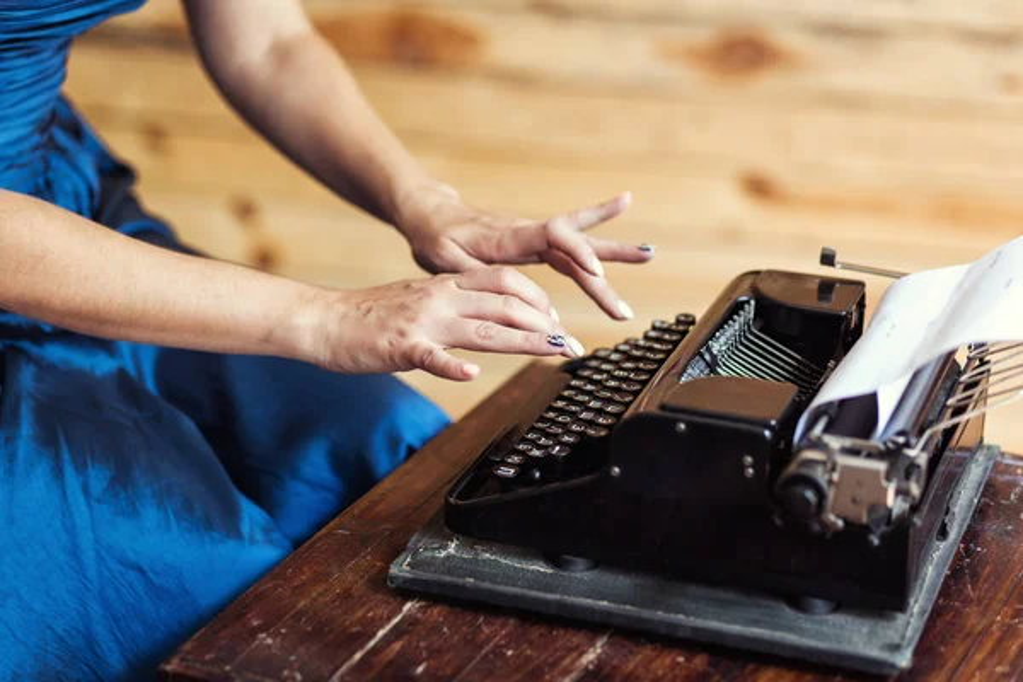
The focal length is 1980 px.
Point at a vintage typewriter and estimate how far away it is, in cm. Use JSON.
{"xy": [727, 485], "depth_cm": 120.7}
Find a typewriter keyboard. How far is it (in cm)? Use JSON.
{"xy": [583, 411], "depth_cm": 134.7}
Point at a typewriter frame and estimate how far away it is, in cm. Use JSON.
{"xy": [722, 481], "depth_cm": 120.7}
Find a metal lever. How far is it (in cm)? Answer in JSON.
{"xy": [868, 270], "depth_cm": 142.6}
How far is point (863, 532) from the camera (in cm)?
118.5
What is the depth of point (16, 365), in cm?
147.0
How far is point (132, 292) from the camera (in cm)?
137.0
